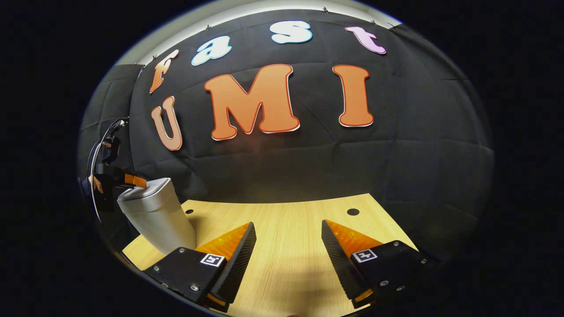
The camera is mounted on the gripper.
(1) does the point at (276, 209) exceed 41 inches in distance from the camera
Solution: no
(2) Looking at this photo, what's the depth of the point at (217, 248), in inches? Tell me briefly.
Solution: Seen from the camera, the point at (217, 248) lies at a depth of 3 inches.
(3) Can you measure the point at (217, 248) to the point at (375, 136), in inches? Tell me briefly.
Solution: Going straight from the point at (217, 248) to the point at (375, 136) covers 25 inches.
